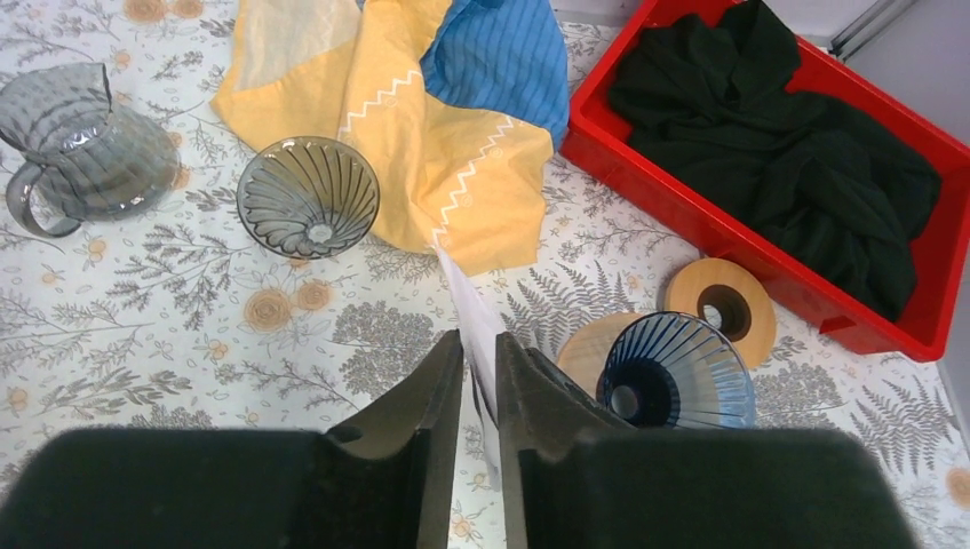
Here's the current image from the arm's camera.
Q: gap between jaw tips and the wooden disc at (712, 283) in mm?
A: Approx. 427 mm
